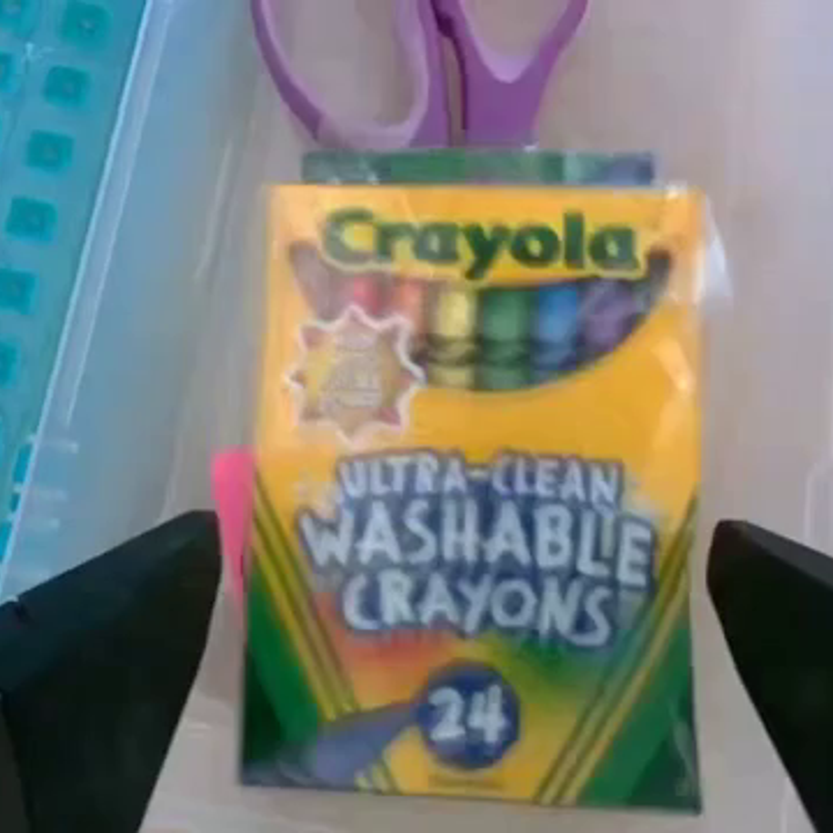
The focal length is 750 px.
The purple-handled scissors closer than 0.06m to the fingertips?
1: No
2: Yes
1
what correction lines the end effector up with the yellow-green crayon box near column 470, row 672? horizontal and vertical
[meters] A rough figure will do.
0.00m right; 0.02m down.
